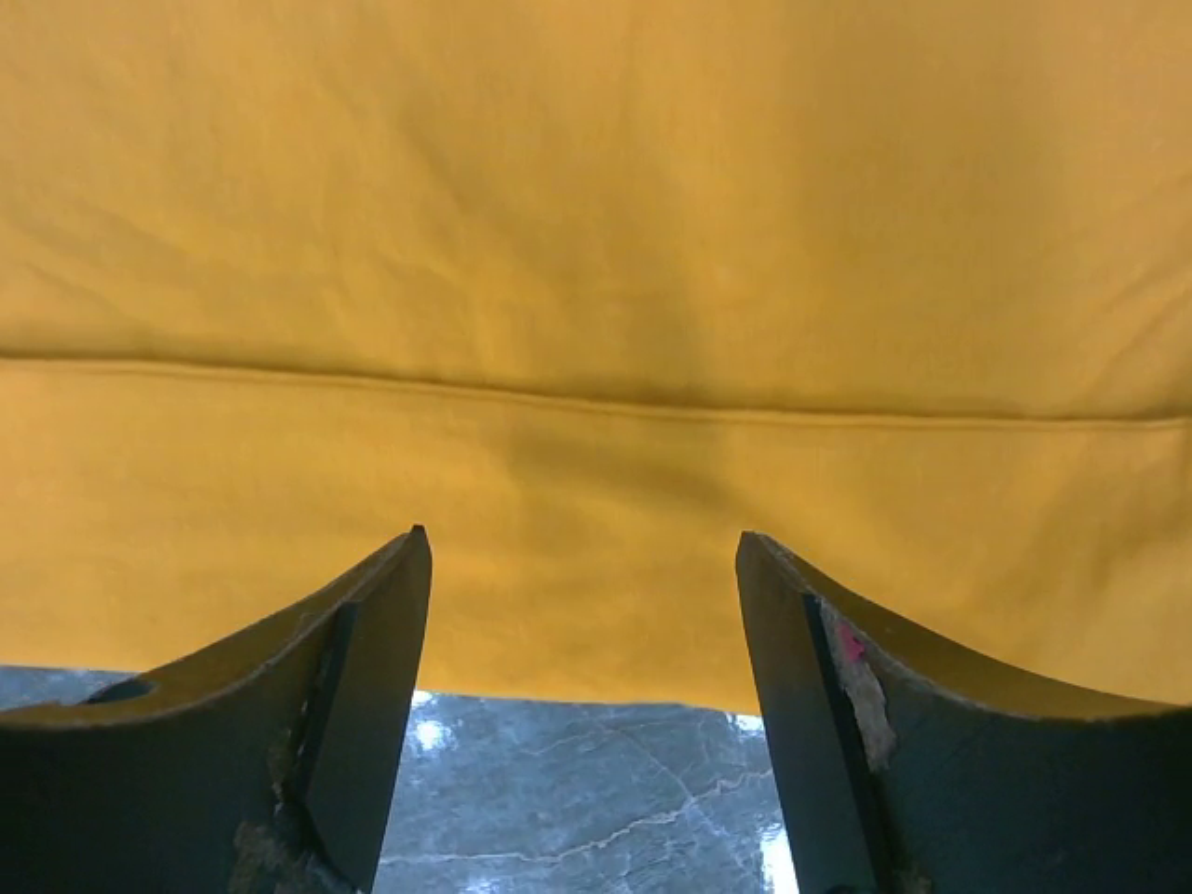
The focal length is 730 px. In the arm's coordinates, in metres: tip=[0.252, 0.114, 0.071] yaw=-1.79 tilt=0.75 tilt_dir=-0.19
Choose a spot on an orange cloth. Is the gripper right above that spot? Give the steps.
Orange cloth: at (589, 289)
Going straight down, the gripper lands at: (590, 498)
Error right in the picture ≈ 0.001 m
Error up in the picture ≈ 0.057 m
Picture right, in the arm's axes = (cos(yaw), sin(yaw)) = (cos(-1.79), sin(-1.79)) = (-0.217, -0.976)
Picture up, in the arm's axes = (-sin(yaw), cos(yaw)) = (0.976, -0.217)
Move = error right × picture right + error up × picture up = 0.001 × (-0.217, -0.976) + 0.057 × (0.976, -0.217) = (0.055, -0.013) m
New position = tip + move = (0.252, 0.114) + (0.055, -0.013) = (0.307, 0.101) m
Distance to move = √(0.055² + (-0.013)²) = 0.057 m
Lined up (within 0.02 m)? 0.057 ≥ 0.02, so no
